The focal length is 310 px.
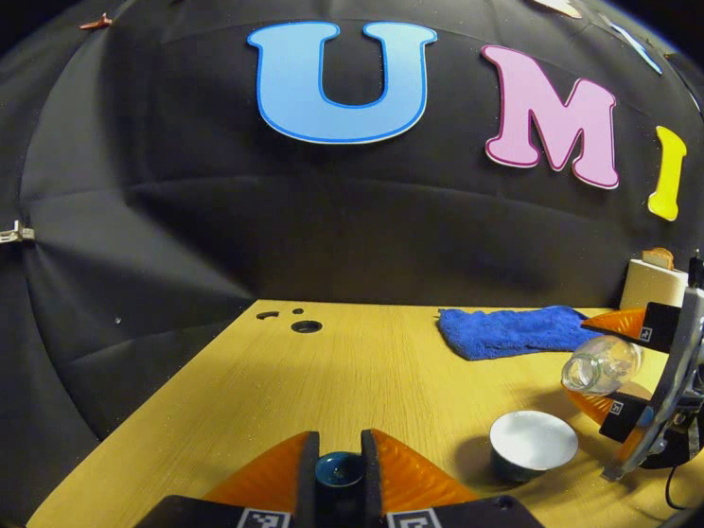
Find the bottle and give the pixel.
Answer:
(601, 366)

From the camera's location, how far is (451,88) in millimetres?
428

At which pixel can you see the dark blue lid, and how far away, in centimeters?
[338,473], 9.0 centimeters

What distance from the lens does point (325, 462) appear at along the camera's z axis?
94 mm

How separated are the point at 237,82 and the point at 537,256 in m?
0.70

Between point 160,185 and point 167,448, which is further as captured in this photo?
point 160,185

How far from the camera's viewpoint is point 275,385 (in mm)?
340

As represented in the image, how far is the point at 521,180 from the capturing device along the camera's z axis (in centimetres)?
48.6

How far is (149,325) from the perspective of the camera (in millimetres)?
517

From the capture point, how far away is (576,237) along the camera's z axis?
520 mm

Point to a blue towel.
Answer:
[508, 330]

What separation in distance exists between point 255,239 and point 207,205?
0.12 m

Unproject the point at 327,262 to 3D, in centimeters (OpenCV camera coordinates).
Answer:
(-4.6, -0.3, 56.9)

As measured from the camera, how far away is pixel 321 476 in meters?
0.09

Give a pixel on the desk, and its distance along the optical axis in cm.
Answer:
(352, 366), 39.6 cm

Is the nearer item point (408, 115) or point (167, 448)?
point (167, 448)

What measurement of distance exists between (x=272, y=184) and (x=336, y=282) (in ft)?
0.80

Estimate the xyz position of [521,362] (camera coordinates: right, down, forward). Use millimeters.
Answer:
(269, 166, 391)

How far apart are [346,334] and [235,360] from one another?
0.19 meters

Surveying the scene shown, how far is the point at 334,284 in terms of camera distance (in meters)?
0.59

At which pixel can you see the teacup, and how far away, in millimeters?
(533,442), 185 millimeters

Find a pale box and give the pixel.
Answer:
(653, 283)

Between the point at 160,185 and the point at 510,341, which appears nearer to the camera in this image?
the point at 510,341
